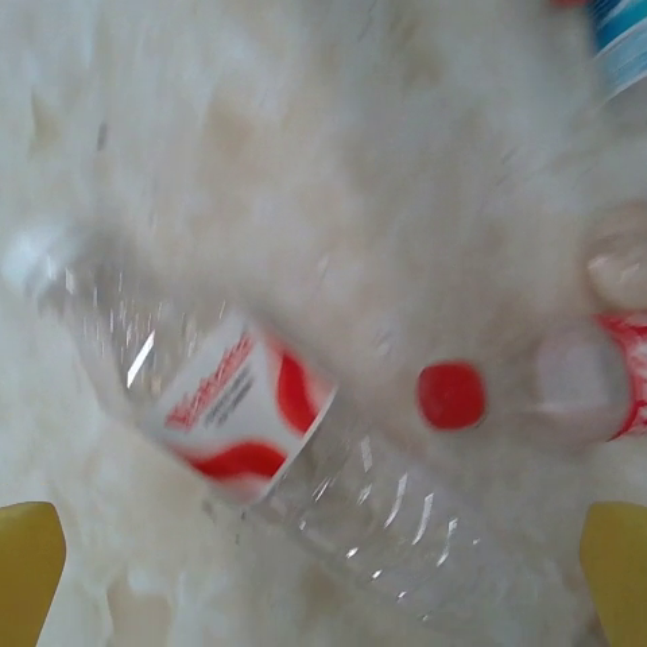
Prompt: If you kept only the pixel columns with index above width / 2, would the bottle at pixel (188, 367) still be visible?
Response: No

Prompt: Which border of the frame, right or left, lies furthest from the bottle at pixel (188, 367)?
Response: Right

